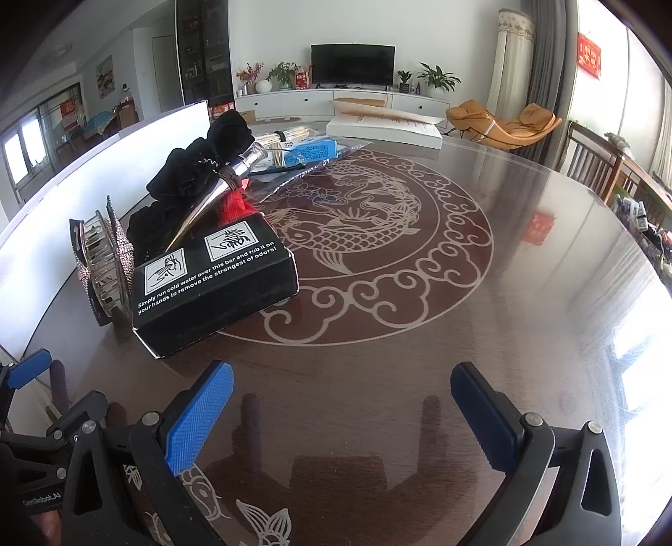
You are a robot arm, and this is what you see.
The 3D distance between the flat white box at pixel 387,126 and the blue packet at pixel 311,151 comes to 210 millimeters.
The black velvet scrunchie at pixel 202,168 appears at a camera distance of 172 millimeters.
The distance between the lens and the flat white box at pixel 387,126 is 378 millimeters.
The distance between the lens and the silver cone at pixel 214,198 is 191 millimeters.
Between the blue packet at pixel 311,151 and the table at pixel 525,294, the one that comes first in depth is the table.
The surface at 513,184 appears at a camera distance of 307 millimeters.
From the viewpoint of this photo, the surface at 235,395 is 119 millimeters away.
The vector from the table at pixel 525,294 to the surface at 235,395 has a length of 210 millimeters.
